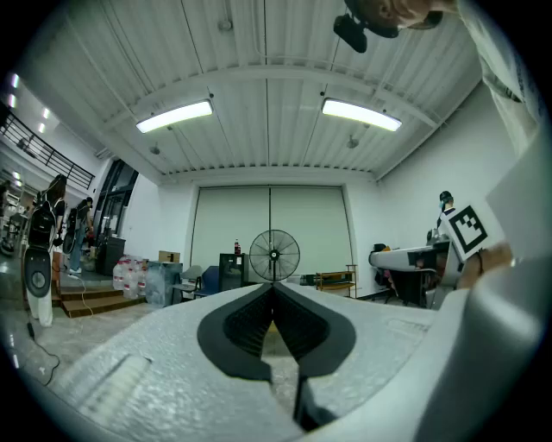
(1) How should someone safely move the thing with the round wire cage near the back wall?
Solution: Switch it off, then hold its stand.
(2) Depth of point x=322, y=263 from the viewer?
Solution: about 2.52 meters
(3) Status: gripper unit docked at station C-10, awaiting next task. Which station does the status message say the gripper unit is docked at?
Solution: Station C-10
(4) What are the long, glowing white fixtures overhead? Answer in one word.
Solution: Lights
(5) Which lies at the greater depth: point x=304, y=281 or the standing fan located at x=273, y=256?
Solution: point x=304, y=281
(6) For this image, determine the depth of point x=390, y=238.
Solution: about 2.46 meters
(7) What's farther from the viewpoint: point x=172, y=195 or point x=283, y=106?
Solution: point x=172, y=195
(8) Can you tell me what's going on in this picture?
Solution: A fisheye view from behind a dark gripper shows a large white-walled room with several people standing around and equipment along the sides.
